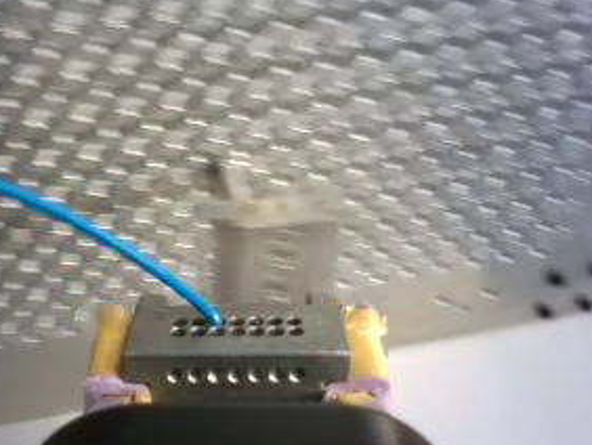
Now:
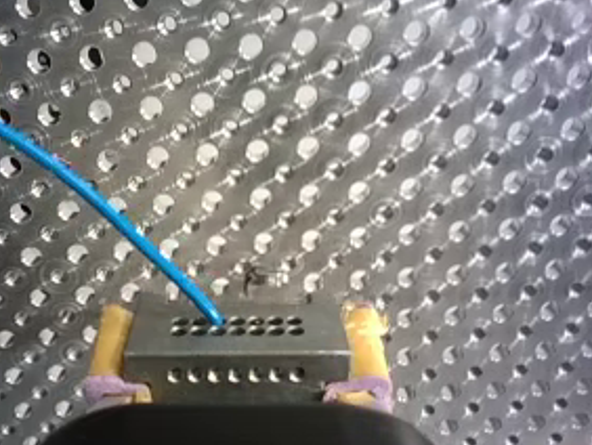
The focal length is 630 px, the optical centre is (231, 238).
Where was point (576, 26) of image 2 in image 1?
out of view
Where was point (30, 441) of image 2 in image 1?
[8, 326]
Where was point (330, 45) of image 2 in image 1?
out of view
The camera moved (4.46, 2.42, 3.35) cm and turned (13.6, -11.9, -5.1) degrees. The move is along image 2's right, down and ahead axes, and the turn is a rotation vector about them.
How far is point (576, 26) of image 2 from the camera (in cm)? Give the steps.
Same point in image 1: out of view, so can't triangulate
Depth by eye ≈ 25.0 cm
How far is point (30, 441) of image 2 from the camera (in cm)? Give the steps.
Same point in image 1: (8, 326)
Lens distortion: small
Without the rotation = (8, 326) rotated by (-13.6, 11.9, 5.1) degrees = (125, 463)
Shift in x = 125 − 30 = 95 px
Pixels from centre = 125 − 231 = -106 px
Depth = (focal length × move right − pixels from centre × move ahead) / shift = (630 × 4.46 − (-106) × 3.35) / 95 = (2809.8 − (-355.1)) / 95 = 3164.9 / 95 = 33.3 cm
